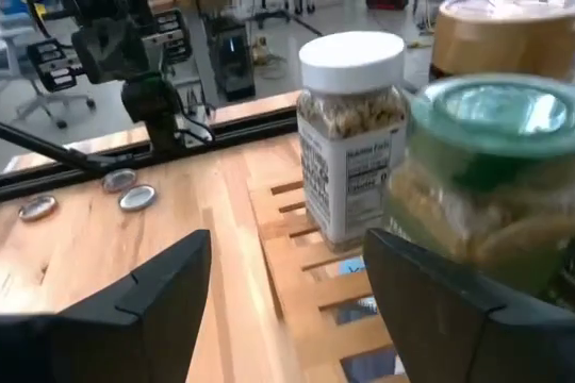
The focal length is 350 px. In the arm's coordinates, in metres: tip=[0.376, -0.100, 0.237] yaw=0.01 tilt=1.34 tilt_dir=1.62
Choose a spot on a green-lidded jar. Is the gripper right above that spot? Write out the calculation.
Green-lidded jar: pixel (493, 182)
Where the gripper would land: (304, 371)
Offset right in the picture ≈ 0.054 m
Offset up in the picture ≈ -0.008 m (measured parallel to the ground, though from here the point appears above the landing spot)
Picture right, in the arm's axes = (cos(yaw), sin(yaw)) = (cos(0.01), sin(0.01)) = (1.000, 0.010)
Picture up, in the arm's axes = (-sin(yaw), cos(yaw)) = (-0.010, 1.000)
Move = offset right * picture right + offset up * picture up = 0.054 * (1.000, 0.010) + (-0.008) * (-0.010, 1.000) = (0.054, -0.007) m
Goal = tip + move = (0.376, -0.100) + (0.054, -0.007) = (0.430, -0.107) m
Length of the move = sqrt(0.054^2 + (-0.007)^2) = 0.054 m
Lined up (within 0.02 m)? 0.054 >= 0.02, so no
